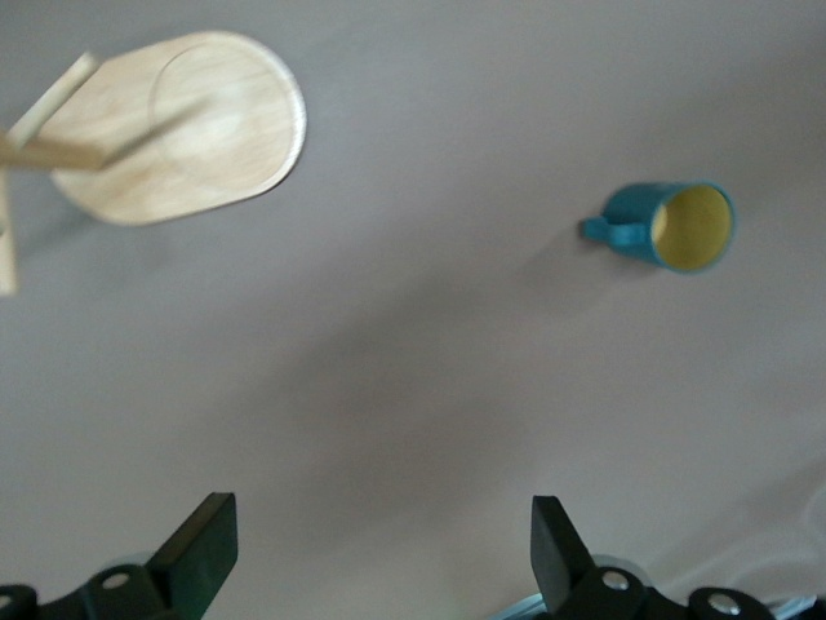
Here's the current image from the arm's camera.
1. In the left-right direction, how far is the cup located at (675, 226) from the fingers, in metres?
right by 0.260 m
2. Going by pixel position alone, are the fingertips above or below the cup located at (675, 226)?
below
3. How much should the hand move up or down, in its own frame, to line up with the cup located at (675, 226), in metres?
up by 0.120 m
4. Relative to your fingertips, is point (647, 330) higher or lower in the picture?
higher
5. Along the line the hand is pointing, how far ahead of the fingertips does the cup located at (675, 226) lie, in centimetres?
approximately 32.9 cm
